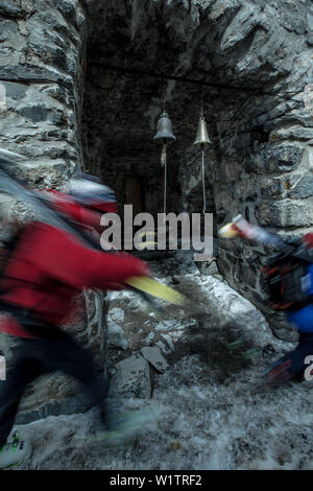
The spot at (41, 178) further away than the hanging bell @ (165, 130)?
No.

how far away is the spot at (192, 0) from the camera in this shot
About 149 cm.

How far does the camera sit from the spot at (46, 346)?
About 101 cm.

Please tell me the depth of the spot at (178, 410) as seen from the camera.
About 134 cm.

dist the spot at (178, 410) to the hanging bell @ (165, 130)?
About 191 cm.

